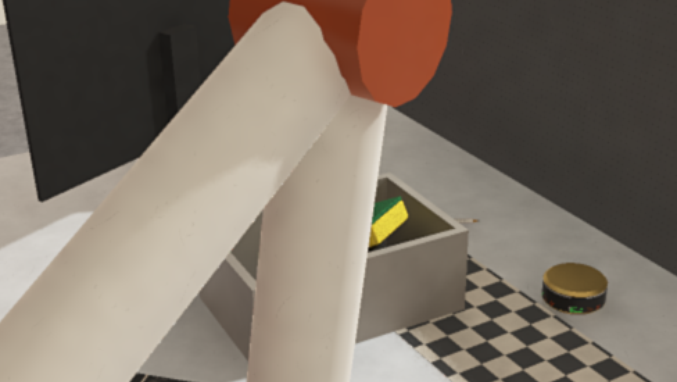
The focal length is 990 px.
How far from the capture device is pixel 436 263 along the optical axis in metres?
1.263

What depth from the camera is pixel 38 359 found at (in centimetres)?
48.7

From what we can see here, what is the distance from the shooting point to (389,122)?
6.279 feet

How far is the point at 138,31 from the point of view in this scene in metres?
1.479

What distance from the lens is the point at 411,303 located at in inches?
49.99

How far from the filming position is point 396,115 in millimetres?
1945

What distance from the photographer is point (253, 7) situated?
609 millimetres

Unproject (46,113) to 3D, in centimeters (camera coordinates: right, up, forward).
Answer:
(-40.3, 10.7, 137.9)

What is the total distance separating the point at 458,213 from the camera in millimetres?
1571

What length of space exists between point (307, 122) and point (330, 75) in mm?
32

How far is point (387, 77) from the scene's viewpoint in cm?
59.4

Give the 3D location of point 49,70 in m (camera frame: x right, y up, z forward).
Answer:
(-0.395, 0.164, 1.365)

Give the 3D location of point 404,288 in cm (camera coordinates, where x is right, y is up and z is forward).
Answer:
(8.3, -12.3, 125.4)
